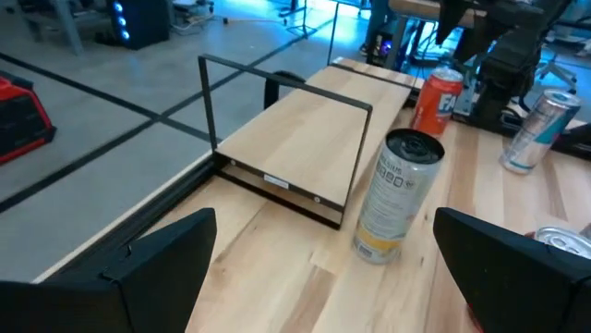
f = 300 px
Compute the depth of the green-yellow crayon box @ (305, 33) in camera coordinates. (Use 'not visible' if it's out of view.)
not visible

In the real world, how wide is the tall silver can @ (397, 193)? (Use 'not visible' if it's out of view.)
51 mm

